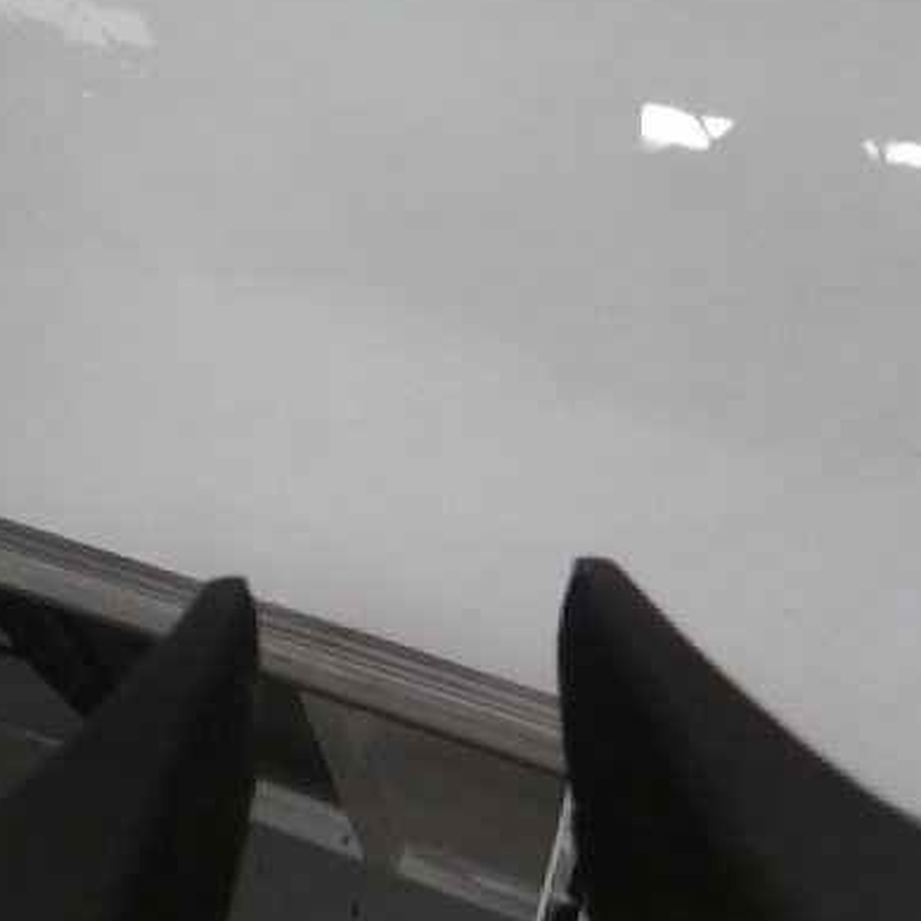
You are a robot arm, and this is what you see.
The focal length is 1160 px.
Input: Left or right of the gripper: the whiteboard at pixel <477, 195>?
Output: Should be right.
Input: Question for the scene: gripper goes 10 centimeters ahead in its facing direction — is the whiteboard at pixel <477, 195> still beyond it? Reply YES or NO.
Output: YES
